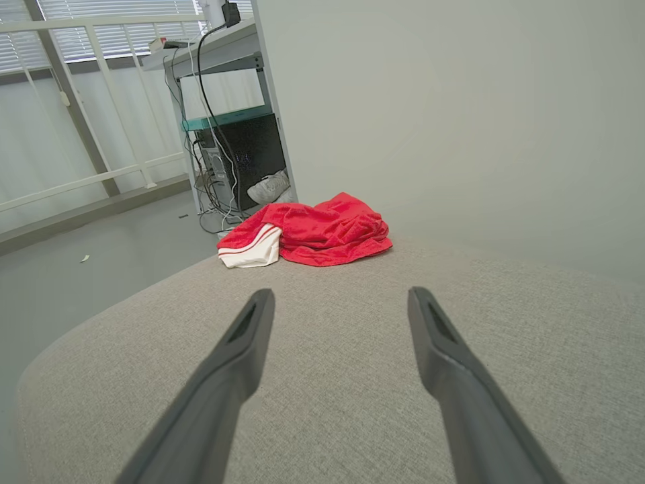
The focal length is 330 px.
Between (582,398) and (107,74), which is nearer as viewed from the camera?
(582,398)

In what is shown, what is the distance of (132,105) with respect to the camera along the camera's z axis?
7.508 ft

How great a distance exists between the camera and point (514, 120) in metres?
0.55

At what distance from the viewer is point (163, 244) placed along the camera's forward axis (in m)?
1.68

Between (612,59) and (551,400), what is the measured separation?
49.7cm

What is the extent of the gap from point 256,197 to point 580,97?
1.36 m

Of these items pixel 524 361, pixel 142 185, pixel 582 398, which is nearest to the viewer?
pixel 582 398

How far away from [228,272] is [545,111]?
0.55 meters

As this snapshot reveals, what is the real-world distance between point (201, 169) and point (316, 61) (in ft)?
3.59

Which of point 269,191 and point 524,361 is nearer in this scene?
point 524,361

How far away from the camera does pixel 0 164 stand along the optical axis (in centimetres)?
195.0

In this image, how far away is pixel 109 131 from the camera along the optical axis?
7.380ft

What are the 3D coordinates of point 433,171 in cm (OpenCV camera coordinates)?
(23.8, -14.9, 70.2)

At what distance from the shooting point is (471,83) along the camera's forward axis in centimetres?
57.8

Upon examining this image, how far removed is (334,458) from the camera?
0.648ft

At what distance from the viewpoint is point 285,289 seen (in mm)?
382

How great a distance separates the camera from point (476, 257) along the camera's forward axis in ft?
1.30

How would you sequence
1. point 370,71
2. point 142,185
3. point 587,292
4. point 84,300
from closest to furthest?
1. point 587,292
2. point 370,71
3. point 84,300
4. point 142,185

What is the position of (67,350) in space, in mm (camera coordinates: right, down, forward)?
(-286, 122, 377)

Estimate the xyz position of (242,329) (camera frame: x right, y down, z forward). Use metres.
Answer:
(-0.021, 0.023, 0.088)

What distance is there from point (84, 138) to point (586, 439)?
273.4cm

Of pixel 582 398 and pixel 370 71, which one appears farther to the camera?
pixel 370 71

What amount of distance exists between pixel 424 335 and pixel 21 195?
107.24 inches
